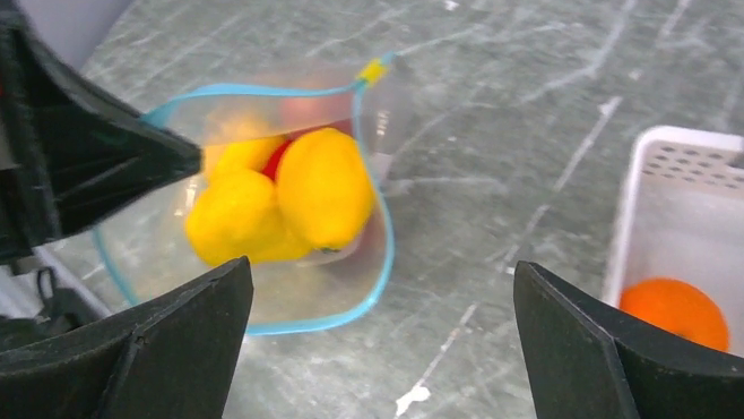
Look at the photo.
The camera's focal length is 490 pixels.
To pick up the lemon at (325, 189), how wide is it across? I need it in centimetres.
Maybe 6.3 cm.
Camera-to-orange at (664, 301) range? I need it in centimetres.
About 32.0 cm from the camera.
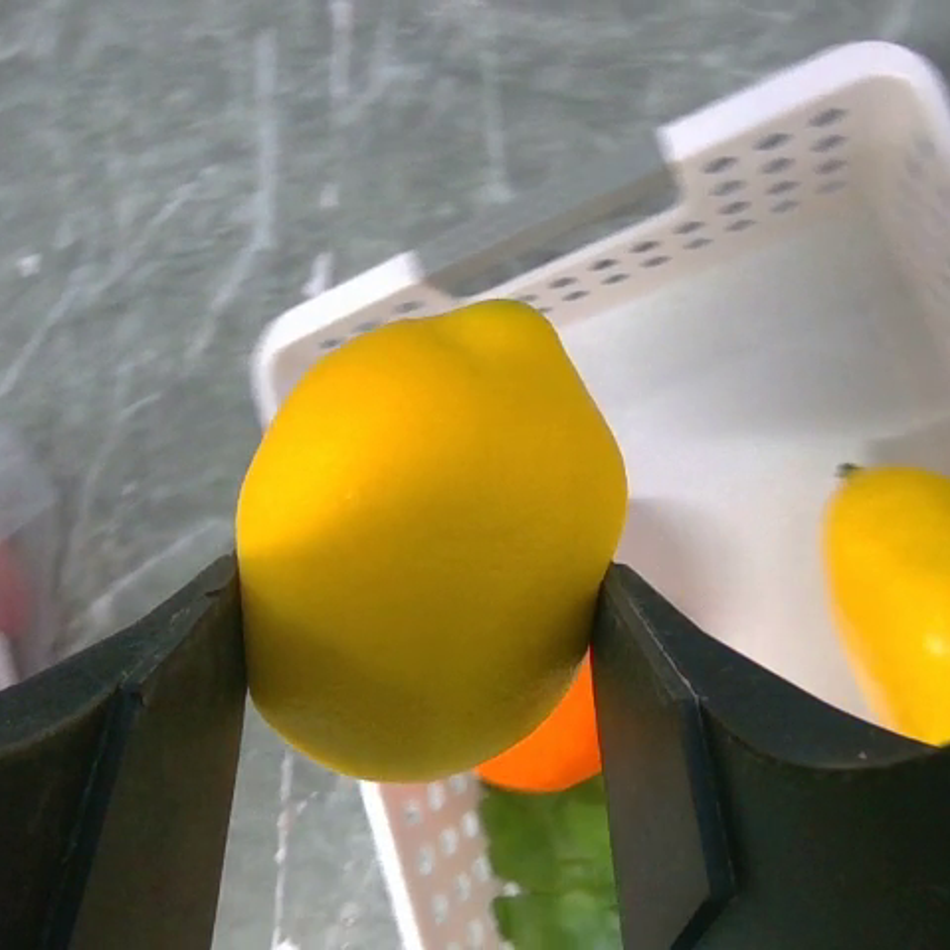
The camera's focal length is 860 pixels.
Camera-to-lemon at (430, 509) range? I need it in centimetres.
About 11.9 cm from the camera.
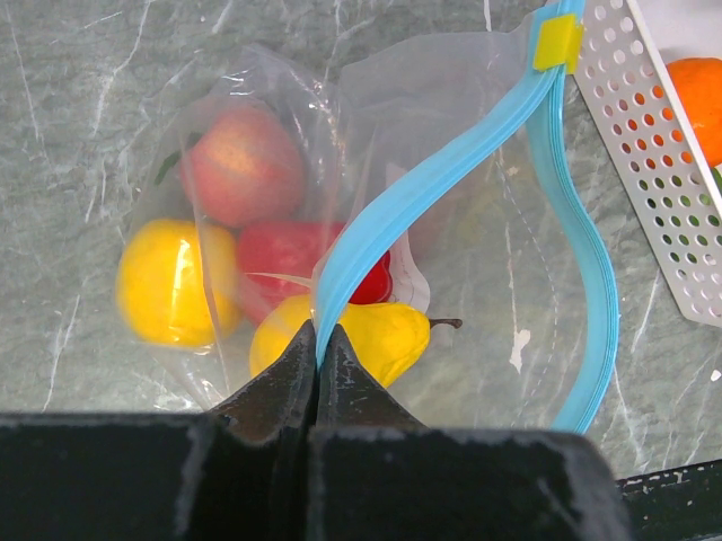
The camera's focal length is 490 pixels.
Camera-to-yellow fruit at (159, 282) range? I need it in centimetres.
About 25.8 cm from the camera.
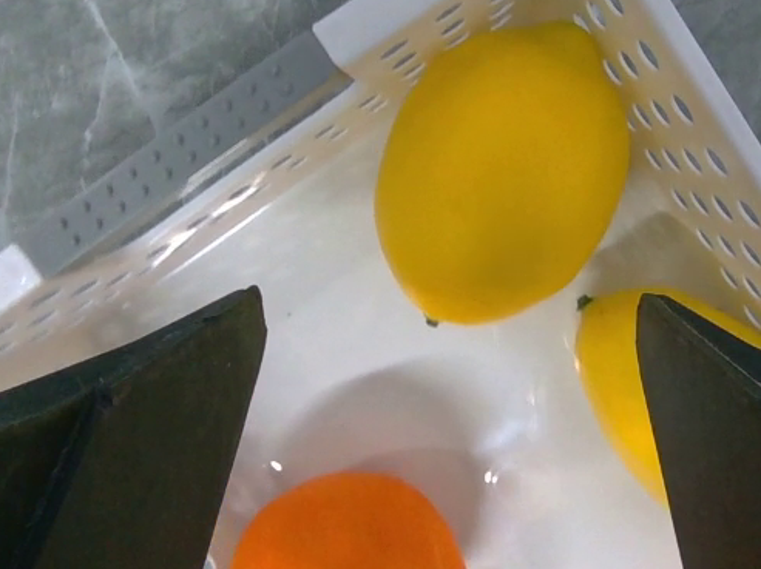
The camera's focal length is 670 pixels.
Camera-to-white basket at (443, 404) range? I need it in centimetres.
About 23.4 cm from the camera.
